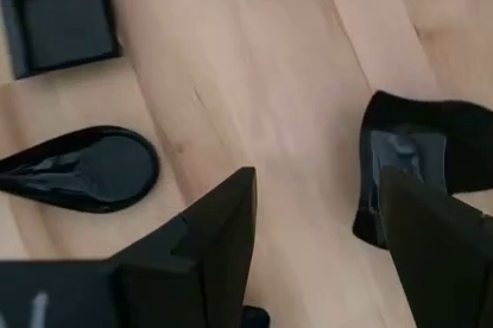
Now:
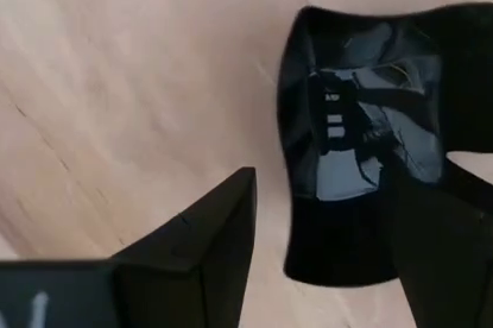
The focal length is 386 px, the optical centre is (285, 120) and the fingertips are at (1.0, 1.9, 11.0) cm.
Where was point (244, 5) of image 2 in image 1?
[336, 92]
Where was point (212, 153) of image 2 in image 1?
[311, 172]
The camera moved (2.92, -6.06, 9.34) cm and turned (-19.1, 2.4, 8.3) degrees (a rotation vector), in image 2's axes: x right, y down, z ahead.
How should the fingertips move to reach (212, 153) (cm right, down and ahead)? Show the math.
Same point in image 1: (311, 172)
Lens distortion: small
With the camera's turn undone = (311, 172) rotated by (19.1, -2.4, -8.3) degrees = (293, 39)
Parallax in y = 39 - 153 = -114 px
Pixels from centre = 39 - 120 = -81 px
Depth = (focal length * move down - pixels from centre * move ahead) / parallax = (386 * (-6.06) - (-81) * 9.34) / (-114) = (-2339.16 - (-756.54)) / (-114) = -1582.62 / (-114) = 13.9 cm
Right of the camera = (x - centre x) * depth / focal length = (212 - 285) * 13.9 / 386 = -2.6 cm
Down from the camera = (y - centre y) * depth / focal length = (153 - 120) * 13.9 / 386 = 1.2 cm
From the fingertips = (right, down, depth) - fingertips = (-2.6, 1.2, 13.9) - (1.0, 1.9, 11.0) = (-3.6, -0.7, 2.9) cm
Would the fingertips close on that exact spot? no
